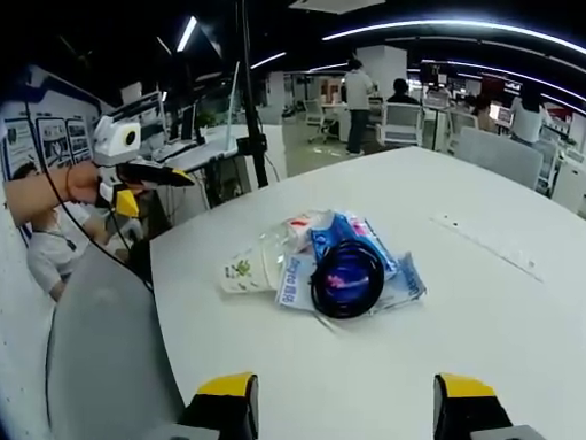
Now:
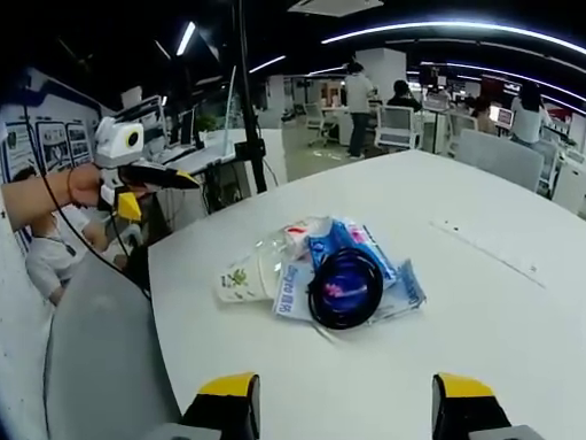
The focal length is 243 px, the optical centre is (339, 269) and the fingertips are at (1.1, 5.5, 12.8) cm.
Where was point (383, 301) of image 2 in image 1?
[384, 292]
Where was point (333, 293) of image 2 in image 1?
[335, 284]
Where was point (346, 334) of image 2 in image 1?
[348, 324]
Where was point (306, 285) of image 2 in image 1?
[309, 276]
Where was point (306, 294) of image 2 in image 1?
[309, 285]
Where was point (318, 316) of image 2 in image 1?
[320, 306]
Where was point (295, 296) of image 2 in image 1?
[298, 287]
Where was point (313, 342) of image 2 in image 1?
[316, 333]
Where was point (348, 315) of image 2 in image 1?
[349, 305]
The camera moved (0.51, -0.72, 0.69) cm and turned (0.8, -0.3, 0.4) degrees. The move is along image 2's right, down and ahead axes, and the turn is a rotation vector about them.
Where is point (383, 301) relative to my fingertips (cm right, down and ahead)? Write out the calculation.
Match in image 1: (384, 292)
Lens distortion: small
Corrected for the turn = (384, 292) rotated by (-0.8, 0.3, -0.4) degrees = (386, 295)
Shift in y = 295 − 301 = -6 px, too small to triangulate
Depth by eye ≈ 33.7 cm
Right of the camera ≈ 6.2 cm
Down from the camera ≈ 4.6 cm
From the fingertips = (right, down, depth) − fingertips = (6.2, 4.6, 33.7) − (1.1, 5.5, 12.8) = (5.1, -0.9, 20.9) cm
If I closed now, would that point be between the fingertips? no
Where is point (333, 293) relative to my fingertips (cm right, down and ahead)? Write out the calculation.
Match in image 1: (335, 284)
Lens distortion: small
Corrected for the turn = (335, 284) rotated by (-0.8, 0.3, -0.4) degrees = (336, 287)
Shift in y = 287 − 293 = -6 px, too small to triangulate
Depth by eye ≈ 33.4 cm
Right of the camera = (x − centre x) × depth ÷ focal length = (333 − 339) × 33.4 ÷ 243 = -0.8 cm
Down from the camera = (y − centre y) × depth ÷ focal length = (293 − 269) × 33.4 ÷ 243 = 3.3 cm
From the fingertips = (right, down, depth) − fingertips = (-0.8, 3.3, 33.4) − (1.1, 5.5, 12.8) = (-1.9, -2.2, 20.6) cm
If I closed now, would that point be between the fingertips? no
